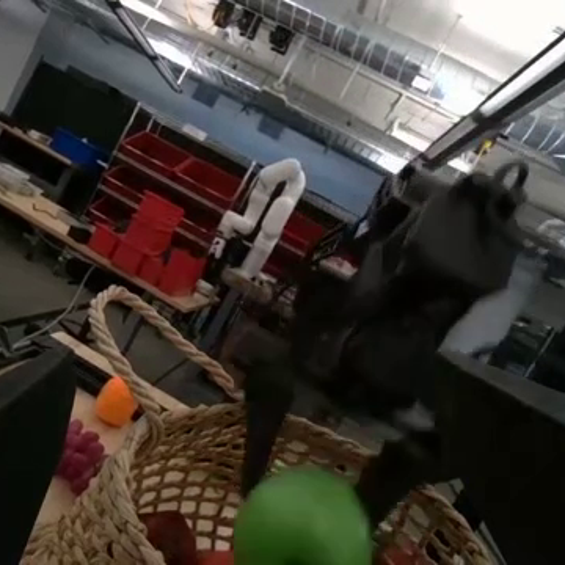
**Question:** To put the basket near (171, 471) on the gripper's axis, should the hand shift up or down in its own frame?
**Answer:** down

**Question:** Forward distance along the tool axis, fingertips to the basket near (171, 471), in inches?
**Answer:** 9.8

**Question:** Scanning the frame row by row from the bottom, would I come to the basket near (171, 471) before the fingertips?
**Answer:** yes

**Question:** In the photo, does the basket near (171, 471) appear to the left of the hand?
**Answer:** yes

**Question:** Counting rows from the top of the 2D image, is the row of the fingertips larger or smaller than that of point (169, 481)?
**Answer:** smaller

